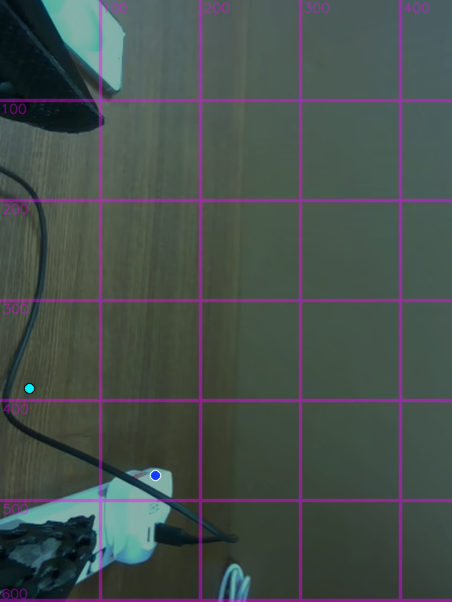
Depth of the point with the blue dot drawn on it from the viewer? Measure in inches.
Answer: 15.5 inches
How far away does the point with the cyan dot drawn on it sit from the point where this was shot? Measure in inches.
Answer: 11.6 inches
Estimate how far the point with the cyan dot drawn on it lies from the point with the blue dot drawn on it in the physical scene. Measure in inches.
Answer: 6.5 inches
